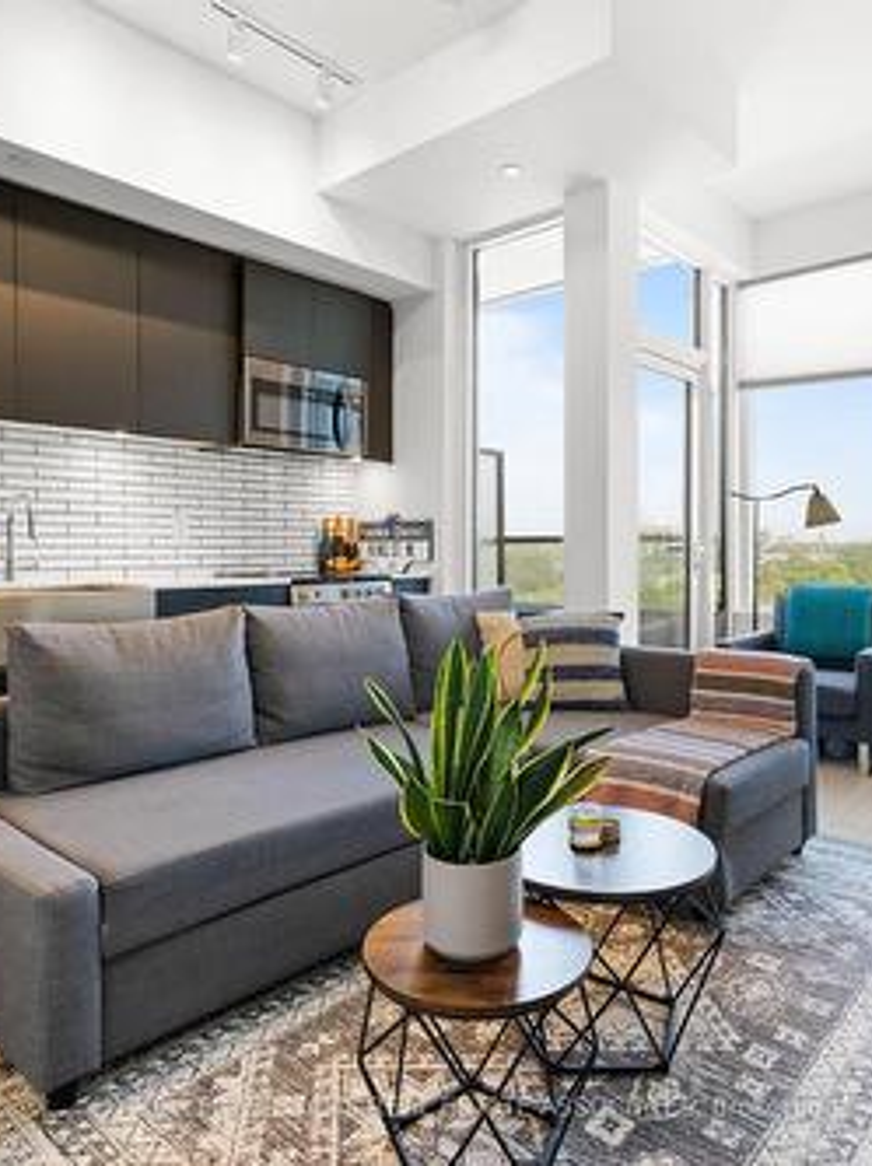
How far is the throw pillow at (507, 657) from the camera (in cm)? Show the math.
Endpoints: (493, 611), (519, 695)
Real span ≈ 35.0 cm
Apparent span = √((519 - 493)² + (695 - 611)²) = 88 px
Focal length ≈ 860 px
Depth = focal length · real span / apparent span = 860 · 35.0 / 88 = 342.0 cm
